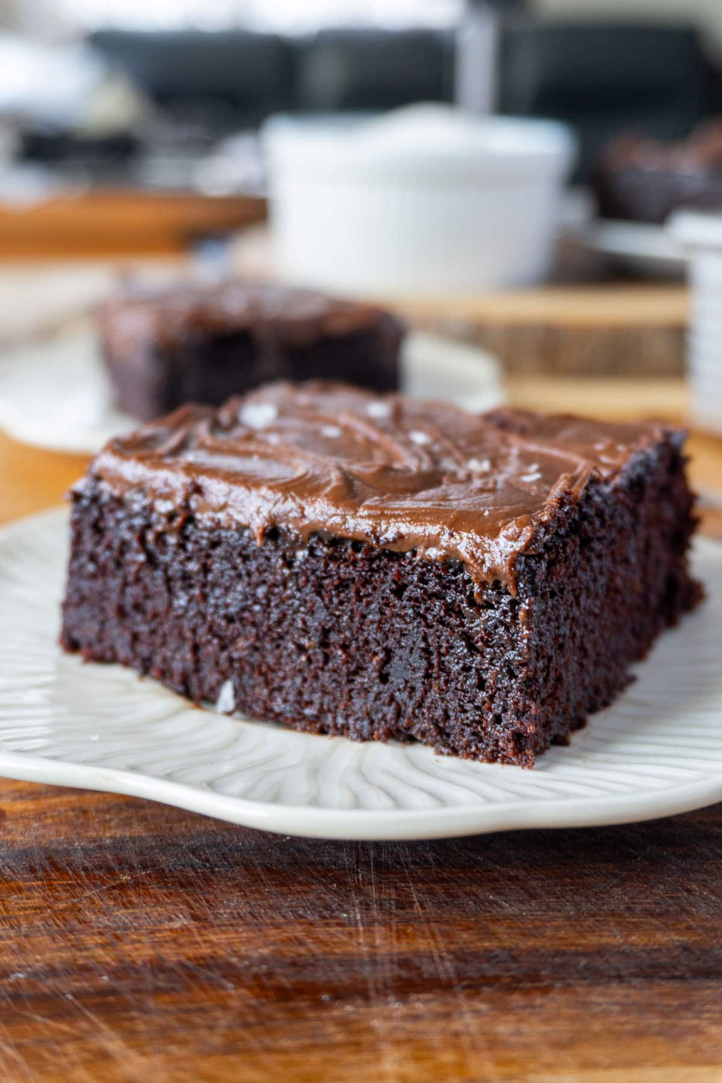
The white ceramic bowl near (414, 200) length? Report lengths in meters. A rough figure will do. 0.08
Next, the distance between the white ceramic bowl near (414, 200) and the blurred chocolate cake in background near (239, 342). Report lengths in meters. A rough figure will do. 0.09
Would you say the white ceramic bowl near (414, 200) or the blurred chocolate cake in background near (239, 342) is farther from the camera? white ceramic bowl
